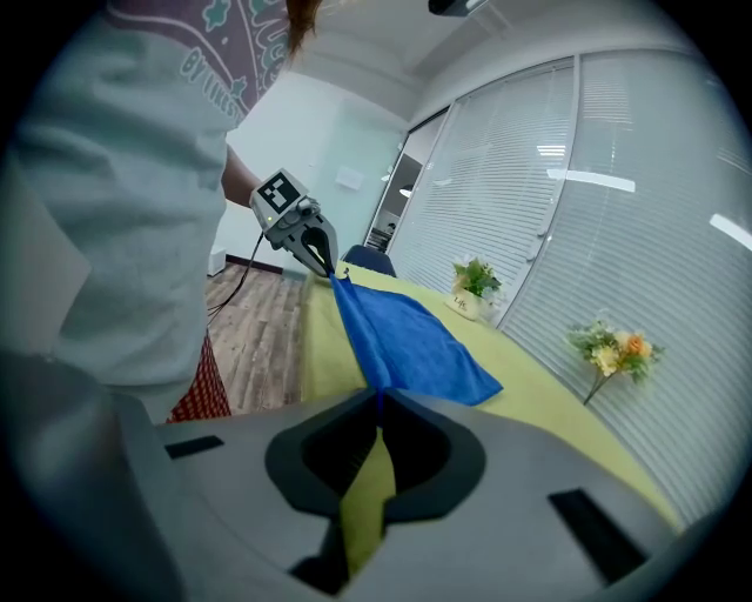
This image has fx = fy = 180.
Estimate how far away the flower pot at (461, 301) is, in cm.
57.2
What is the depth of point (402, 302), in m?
0.386
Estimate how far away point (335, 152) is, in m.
1.666
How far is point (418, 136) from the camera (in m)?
1.701
